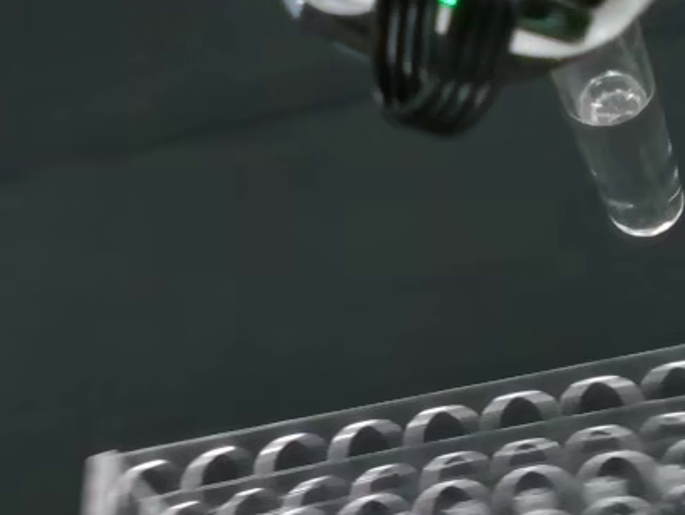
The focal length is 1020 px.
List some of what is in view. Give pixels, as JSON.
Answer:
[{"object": "tube", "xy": [623, 150]}]

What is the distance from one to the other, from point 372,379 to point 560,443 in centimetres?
8.6

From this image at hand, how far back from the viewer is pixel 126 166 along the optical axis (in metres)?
0.507

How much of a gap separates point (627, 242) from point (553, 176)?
0.151 ft

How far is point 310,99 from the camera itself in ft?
1.654

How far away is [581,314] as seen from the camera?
0.405 meters

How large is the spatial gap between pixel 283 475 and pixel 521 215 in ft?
0.521

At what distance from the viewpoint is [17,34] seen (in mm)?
585

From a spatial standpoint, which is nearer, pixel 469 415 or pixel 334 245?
pixel 469 415

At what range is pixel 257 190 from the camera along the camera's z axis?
1.573 ft

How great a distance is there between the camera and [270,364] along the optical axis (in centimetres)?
42.4

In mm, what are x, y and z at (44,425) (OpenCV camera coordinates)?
(-125, 70, 432)

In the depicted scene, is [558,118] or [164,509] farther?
[558,118]

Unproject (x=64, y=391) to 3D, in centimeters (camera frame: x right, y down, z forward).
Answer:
(-11.9, 5.7, 44.0)

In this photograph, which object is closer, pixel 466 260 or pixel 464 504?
pixel 464 504

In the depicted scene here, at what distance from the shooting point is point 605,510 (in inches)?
13.73

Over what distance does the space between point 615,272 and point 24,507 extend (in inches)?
10.02

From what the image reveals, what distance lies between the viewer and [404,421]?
0.321 metres
